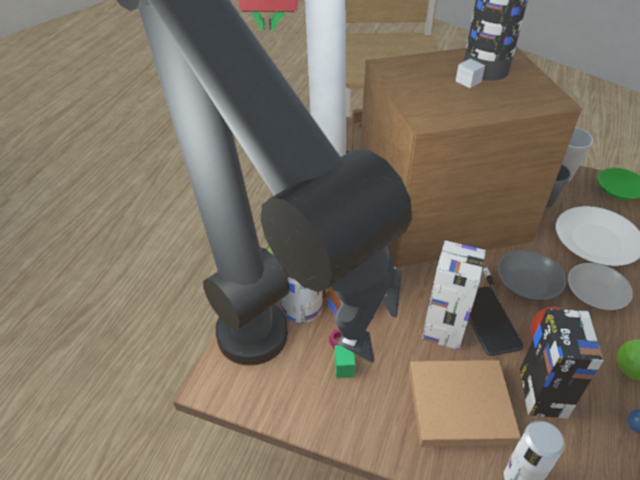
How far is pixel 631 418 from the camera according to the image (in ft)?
3.065

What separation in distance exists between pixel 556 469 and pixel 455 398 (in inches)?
7.07

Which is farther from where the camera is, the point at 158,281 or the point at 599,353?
the point at 158,281

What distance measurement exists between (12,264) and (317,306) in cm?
160.6

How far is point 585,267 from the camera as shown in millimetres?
1178

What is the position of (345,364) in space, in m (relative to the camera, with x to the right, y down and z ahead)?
(0.043, 0.209, 0.984)

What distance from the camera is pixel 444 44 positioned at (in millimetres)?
3474

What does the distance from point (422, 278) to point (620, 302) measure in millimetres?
376

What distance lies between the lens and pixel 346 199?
512mm

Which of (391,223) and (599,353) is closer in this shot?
(391,223)

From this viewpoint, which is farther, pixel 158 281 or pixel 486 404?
pixel 158 281

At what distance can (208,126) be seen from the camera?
0.765 meters

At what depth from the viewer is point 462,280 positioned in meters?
0.934

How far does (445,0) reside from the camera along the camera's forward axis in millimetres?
3608

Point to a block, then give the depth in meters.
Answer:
[470, 73], 1.057 meters

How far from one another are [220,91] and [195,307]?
156.5 cm

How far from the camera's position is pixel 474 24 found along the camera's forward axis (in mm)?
1049

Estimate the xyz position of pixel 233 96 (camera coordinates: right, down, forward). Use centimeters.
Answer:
(-8.4, -14.0, 57.2)
